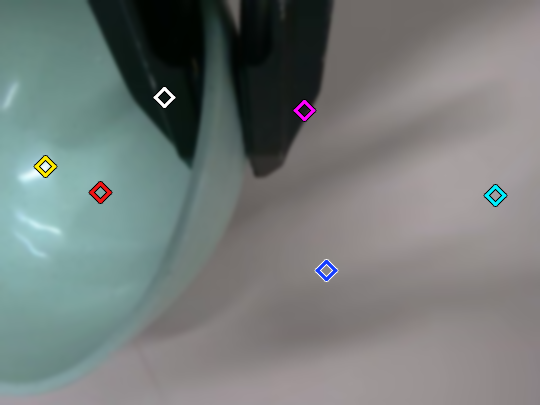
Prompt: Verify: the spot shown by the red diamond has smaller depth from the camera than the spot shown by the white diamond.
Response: No

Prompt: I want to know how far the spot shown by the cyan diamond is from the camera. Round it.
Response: 10 centimeters

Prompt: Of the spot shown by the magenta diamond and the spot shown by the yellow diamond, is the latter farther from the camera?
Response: Yes

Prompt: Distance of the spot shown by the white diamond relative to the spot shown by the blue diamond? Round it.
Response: 8 centimeters

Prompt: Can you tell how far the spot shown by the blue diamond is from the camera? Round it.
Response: 12 centimeters

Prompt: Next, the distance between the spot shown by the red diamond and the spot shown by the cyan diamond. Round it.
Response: 13 centimeters

